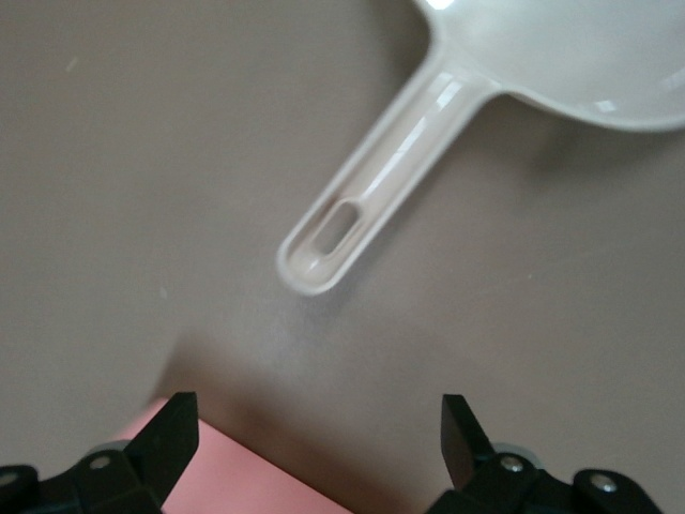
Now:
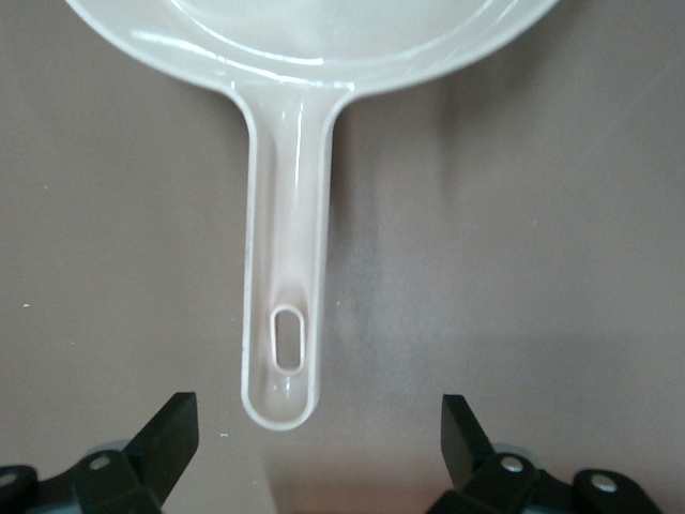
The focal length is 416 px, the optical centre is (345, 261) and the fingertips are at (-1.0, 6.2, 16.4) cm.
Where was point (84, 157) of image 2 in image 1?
out of view
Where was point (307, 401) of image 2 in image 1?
[331, 279]
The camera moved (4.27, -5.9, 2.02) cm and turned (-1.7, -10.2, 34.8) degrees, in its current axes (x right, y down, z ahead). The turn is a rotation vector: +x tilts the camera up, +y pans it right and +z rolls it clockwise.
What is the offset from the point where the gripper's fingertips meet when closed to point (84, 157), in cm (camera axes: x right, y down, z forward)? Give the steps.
In image 1: out of view, so can't triangulate
Estimated depth ≈ 23.8 cm
Right of the camera ≈ -15.2 cm
Down from the camera ≈ -6.0 cm
From the fingertips = (right, down, depth) - fingertips = (-15.2, -6.0, 23.8) - (-1.0, 6.2, 16.4) = (-14.2, -12.2, 7.4) cm
Is that point where the fingertips would close? no
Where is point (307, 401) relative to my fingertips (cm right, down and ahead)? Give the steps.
In image 1: (331, 279)
Lens distortion: small
Corrected for the turn = (331, 279) rotated by (1.7, 10.2, -34.8) degrees = (410, 250)
Shift in y = 250 - 401 = -151 px
Pixels from centre = 250 - 261 = -11 px
Depth = (focal length * move down - pixels from centre * move ahead) / shift = (416 * (-5.9) - (-11) * 2.02) / (-151) = (-2454.4 - (-22.22)) / (-151) = -2432.18 / (-151) = 16.1 cm
Right of the camera = (x - centre x) * depth / focal length = (307 - 345) * 16.1 / 416 = -1.5 cm
Down from the camera = (y - centre y) * depth / focal length = (401 - 261) * 16.1 / 416 = 5.4 cm
From the fingertips = (right, down, depth) - fingertips = (-1.5, 5.4, 16.1) - (-1.0, 6.2, 16.4) = (-0.5, -0.8, -0.3) cm
Is that point where the fingertips would close? yes
